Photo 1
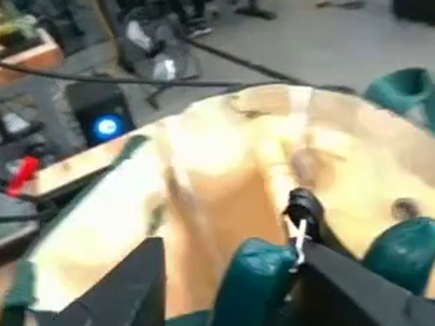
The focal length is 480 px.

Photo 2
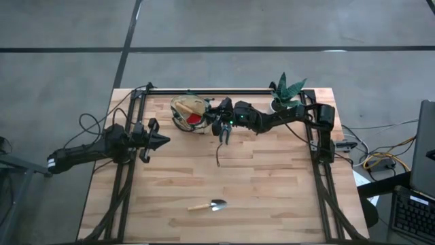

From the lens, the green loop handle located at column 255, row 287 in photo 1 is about 0.1m away.
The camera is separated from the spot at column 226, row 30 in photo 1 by 4.3m.
